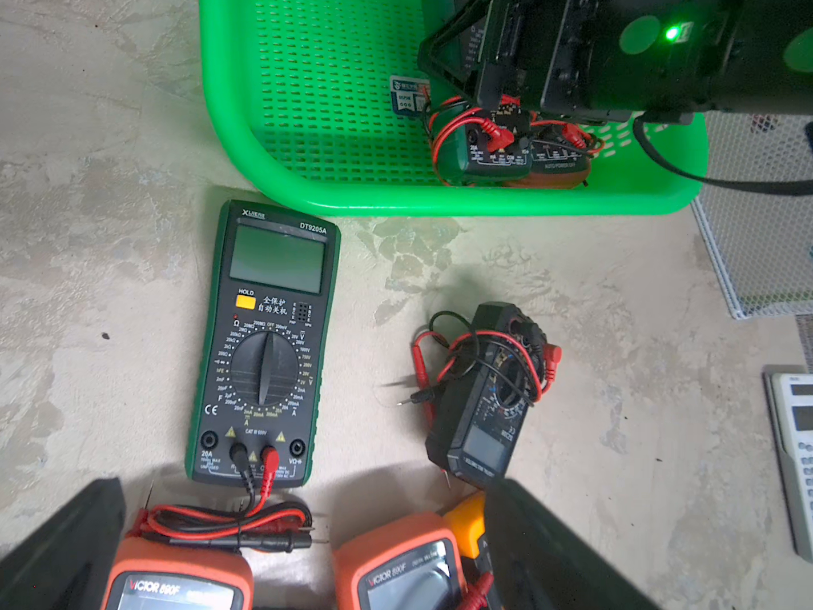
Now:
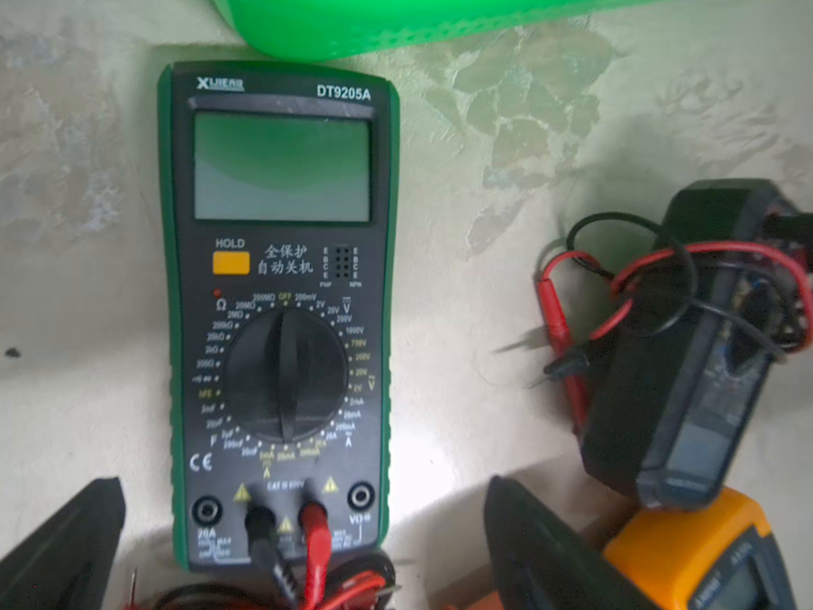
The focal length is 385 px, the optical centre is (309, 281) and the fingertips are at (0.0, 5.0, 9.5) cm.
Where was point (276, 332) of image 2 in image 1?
[263, 343]
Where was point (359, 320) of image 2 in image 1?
[307, 344]
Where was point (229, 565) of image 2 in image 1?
[217, 475]
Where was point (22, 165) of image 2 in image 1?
[135, 233]
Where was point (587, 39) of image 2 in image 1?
[446, 220]
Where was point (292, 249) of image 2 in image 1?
[277, 301]
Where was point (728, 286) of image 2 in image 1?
[493, 353]
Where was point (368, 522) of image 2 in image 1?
[299, 464]
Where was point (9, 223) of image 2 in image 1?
[120, 262]
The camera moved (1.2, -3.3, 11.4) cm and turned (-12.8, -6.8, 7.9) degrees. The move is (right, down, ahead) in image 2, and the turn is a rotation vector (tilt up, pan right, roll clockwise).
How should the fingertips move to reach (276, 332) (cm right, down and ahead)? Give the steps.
Match in image 1: (263, 343)
Lens distortion: small
Without the rotation = (263, 343) rotated by (12.8, 6.8, -7.9) degrees = (312, 259)
Disparity in y = 259 - 332 = -73 px
Pixels from centre = 259 - 281 = -22 px
Depth = (focal length * move down - pixels from centre * move ahead) / disparity = (385 * (-3.3) - (-22) * 11.4) / (-73) = (-1270.5 - (-250.8)) / (-73) = -1019.7 / (-73) = 14.0 cm
Right of the camera ~ -1.2 cm
Down from the camera ~ 1.7 cm
From the fingertips = (right, down, depth) - fingertips = (-1.2, 1.7, 14.0) - (0.0, 5.0, 9.5) = (-1.2, -3.3, 4.5) cm
Would closing now pinch that exact spot? no
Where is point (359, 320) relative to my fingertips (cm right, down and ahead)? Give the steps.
Match in image 1: (307, 344)
Lens distortion: small, but non-square pixels can throw off triangulation
Estimated depth ~ 13.7 cm
Right of the camera = (x - centre x) * depth / focal length = (359 - 309) * 13.7 / 385 = 1.8 cm
Down from the camera = (y - centre y) * depth / focal length = (320 - 281) * 13.7 / 385 = 1.4 cm
From the fingertips = (right, down, depth) - fingertips = (1.8, 1.4, 13.7) - (0.0, 5.0, 9.5) = (1.8, -3.6, 4.2) cm
Would closing now pinch that exact spot? no
